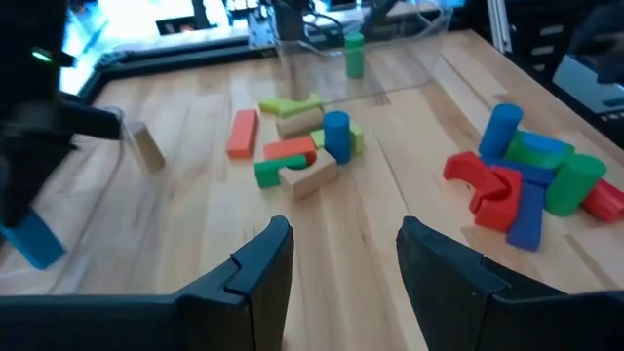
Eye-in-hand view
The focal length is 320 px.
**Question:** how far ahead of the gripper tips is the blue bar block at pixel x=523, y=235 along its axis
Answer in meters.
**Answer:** 0.157 m

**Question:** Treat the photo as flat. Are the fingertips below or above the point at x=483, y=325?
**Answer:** above

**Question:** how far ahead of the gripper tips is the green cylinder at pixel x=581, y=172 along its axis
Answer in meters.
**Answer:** 0.166 m

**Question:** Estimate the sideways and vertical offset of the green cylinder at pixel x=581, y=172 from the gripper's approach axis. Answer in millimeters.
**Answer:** 225 mm to the right / 34 mm down

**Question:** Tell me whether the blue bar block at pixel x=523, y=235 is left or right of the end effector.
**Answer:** right

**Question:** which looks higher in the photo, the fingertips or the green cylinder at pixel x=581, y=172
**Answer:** the green cylinder at pixel x=581, y=172

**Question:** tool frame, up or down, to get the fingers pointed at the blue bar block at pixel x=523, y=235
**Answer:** down

